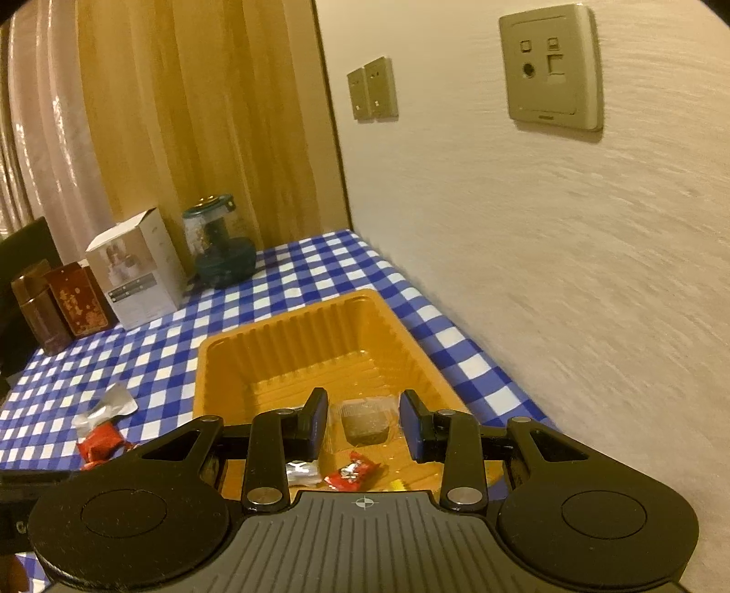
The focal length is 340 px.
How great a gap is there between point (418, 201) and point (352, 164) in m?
0.272

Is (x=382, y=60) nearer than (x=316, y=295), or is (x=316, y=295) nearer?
(x=382, y=60)

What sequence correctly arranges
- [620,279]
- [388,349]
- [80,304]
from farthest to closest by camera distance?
1. [80,304]
2. [388,349]
3. [620,279]

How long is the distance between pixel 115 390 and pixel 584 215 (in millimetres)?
548

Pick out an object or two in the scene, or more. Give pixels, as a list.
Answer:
- clear-wrapped brown snack block [365, 422]

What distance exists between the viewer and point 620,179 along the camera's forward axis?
0.146 meters

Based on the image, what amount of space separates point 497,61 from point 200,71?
0.583m

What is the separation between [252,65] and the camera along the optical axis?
51.2 centimetres

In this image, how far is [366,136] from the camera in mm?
502

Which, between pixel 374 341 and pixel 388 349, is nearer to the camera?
pixel 388 349

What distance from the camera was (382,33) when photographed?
0.326 meters

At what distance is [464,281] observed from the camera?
37.4cm

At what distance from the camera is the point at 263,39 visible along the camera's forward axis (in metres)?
0.489

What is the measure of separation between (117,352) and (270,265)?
349mm

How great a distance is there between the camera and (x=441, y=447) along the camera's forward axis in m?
0.092

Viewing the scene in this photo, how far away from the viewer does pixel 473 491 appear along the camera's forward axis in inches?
2.30

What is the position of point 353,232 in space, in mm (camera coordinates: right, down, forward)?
(-22, -183, 735)

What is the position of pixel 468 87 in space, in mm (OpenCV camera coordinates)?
(92, -201, 240)
